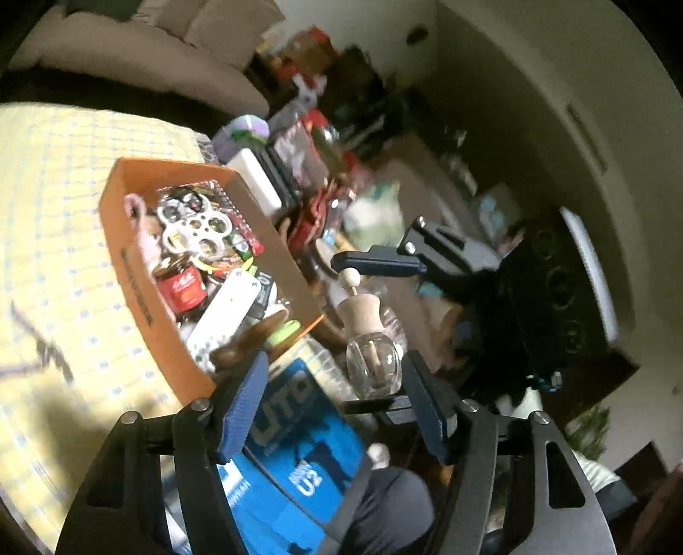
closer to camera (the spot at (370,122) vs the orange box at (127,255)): the orange box at (127,255)
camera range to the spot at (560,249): 10 centimeters
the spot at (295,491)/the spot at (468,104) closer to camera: the spot at (295,491)
